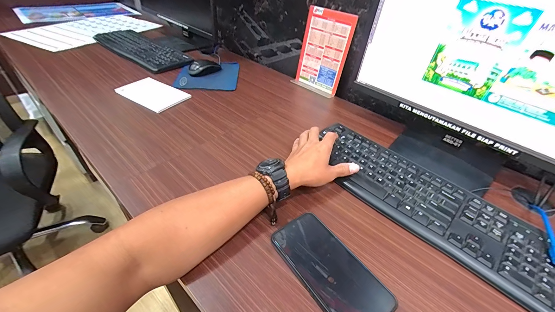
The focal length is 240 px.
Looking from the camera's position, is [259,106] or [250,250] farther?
[259,106]

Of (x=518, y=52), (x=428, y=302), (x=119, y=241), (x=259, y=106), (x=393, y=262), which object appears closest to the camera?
(x=119, y=241)

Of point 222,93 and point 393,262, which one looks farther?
point 222,93

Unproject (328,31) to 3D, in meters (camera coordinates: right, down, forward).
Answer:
(0.142, -0.348, 0.672)

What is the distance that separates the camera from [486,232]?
0.362m

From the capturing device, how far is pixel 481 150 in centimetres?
54.5

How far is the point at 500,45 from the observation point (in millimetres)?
383

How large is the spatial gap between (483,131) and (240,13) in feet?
2.697

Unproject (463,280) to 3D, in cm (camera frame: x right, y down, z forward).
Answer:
(24.5, 16.4, 31.6)

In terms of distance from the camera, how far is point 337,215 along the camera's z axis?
393 millimetres

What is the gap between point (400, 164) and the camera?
0.470m

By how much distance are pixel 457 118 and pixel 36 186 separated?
1142mm

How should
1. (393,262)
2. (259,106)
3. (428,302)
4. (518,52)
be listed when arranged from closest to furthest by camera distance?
1. (428,302)
2. (393,262)
3. (518,52)
4. (259,106)

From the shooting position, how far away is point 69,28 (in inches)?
43.30

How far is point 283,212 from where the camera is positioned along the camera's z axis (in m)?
0.387

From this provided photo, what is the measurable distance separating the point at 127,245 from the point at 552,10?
626 mm

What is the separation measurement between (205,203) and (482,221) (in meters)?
0.420

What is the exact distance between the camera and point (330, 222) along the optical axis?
0.379m

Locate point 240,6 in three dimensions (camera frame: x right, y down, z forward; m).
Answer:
(-0.131, -0.534, 0.866)

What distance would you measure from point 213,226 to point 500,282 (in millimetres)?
377

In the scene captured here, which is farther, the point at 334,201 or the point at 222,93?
the point at 222,93

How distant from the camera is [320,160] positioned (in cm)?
39.7

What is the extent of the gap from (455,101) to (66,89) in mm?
1036
